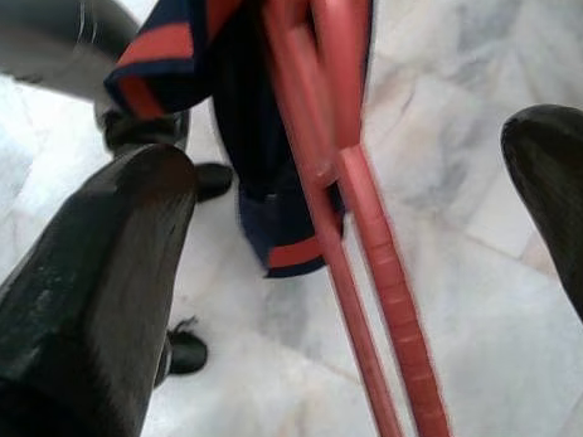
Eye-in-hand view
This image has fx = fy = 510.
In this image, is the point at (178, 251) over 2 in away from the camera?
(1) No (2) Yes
(2) Yes
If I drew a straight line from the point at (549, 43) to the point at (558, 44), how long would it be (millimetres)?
19 mm
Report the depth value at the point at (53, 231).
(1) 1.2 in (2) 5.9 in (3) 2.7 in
(3) 2.7 in
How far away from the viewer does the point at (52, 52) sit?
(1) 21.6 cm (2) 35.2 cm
(2) 35.2 cm
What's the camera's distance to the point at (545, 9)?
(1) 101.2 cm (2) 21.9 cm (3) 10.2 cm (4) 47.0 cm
(1) 101.2 cm
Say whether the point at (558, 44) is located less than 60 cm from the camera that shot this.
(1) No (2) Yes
(1) No
